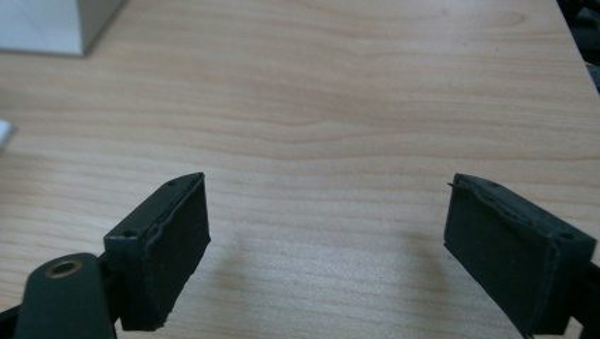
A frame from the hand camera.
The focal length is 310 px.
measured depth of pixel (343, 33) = 17.2 cm
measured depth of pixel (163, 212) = 7.1 cm
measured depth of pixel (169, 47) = 17.2 cm
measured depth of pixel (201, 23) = 18.1 cm
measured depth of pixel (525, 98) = 14.9 cm
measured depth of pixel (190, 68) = 16.3 cm
